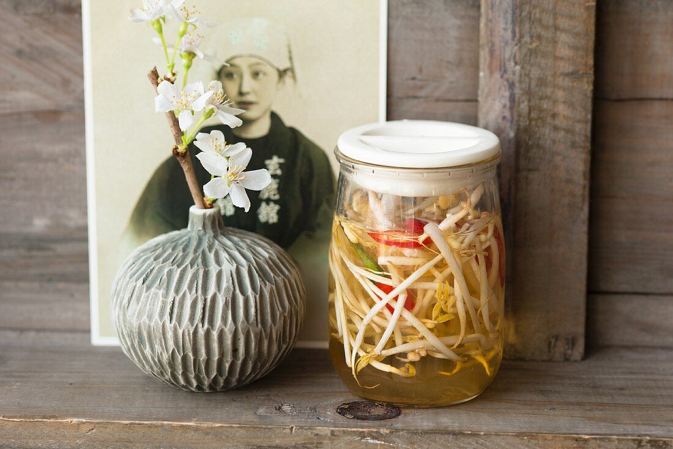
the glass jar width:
8 cm
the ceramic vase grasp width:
9 cm
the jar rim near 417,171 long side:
7 cm
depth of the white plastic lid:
46 cm
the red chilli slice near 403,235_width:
1 cm
